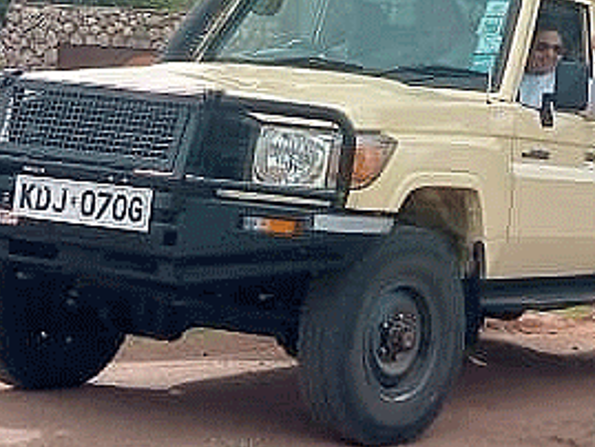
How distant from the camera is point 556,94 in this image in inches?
331

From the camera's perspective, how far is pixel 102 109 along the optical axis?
289 inches

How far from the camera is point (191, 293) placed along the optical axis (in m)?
7.47

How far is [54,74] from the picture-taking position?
25.3ft

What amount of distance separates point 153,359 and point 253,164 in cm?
312

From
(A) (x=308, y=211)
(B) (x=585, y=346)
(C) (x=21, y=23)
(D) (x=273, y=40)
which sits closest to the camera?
(A) (x=308, y=211)

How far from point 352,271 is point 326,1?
69.6 inches

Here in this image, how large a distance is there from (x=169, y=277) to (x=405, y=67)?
176 cm

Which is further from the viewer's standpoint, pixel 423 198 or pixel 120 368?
pixel 120 368

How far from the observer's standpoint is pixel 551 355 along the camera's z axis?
1116 cm

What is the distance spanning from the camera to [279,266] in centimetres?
717

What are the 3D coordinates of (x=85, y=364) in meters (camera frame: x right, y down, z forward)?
(-0.93, 0.62, 8.47)

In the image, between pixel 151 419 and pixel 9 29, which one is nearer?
pixel 151 419

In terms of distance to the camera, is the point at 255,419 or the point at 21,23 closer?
the point at 255,419

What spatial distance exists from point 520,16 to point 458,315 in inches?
54.3

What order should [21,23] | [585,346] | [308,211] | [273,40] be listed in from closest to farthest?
[308,211], [273,40], [585,346], [21,23]

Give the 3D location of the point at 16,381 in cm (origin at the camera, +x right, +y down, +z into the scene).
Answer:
(-120, 68, 821)

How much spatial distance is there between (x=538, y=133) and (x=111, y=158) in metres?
2.09

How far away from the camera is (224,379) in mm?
9202

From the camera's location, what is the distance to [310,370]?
7.30m

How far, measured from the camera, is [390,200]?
737 centimetres

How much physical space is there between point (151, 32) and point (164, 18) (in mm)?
799

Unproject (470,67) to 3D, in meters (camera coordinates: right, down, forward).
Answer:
(0.73, -0.66, 8.27)
